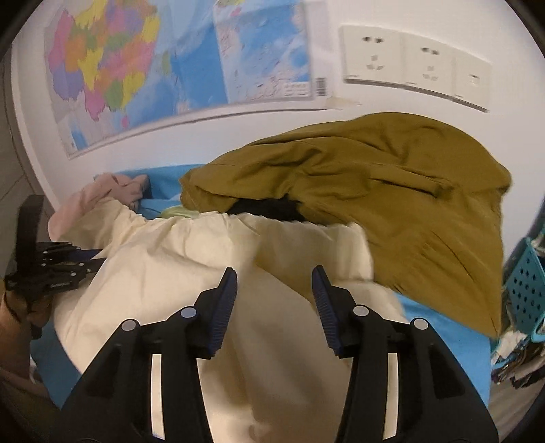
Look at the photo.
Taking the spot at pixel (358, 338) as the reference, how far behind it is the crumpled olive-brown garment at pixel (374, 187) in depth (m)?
0.136 m.
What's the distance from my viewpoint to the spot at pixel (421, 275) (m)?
0.152 m.
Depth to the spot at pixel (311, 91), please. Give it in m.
0.258 m.
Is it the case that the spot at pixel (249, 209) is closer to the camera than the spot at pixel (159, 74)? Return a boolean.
True
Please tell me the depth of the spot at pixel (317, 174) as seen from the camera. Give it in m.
0.216 m.
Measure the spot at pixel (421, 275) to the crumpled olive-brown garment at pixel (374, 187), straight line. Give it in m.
0.099 m.
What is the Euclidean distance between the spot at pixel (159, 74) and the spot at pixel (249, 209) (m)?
0.330 m.
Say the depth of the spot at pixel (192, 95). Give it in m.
0.306 m.
